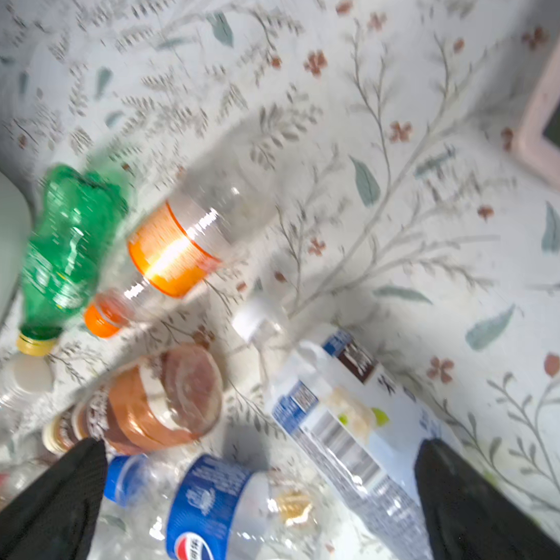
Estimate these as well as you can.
A crop window is centered on the blue label at (206, 500). To re-center it on the green bottle at (87, 201), which way should it slide, right or left? Answer: left
Once the picture is rotated 180 degrees, which would have the larger top-origin y pixel value, the green bottle at (87, 201) or the blue label at (206, 500)? Answer: the green bottle
With the camera turning leftward, would whatever is at the centre of the current view leave the shot earlier or later than the green bottle at (87, 201)? Answer: earlier
Viewed upside down, would the green bottle at (87, 201) look higher in the photo than the blue label at (206, 500)? Answer: no
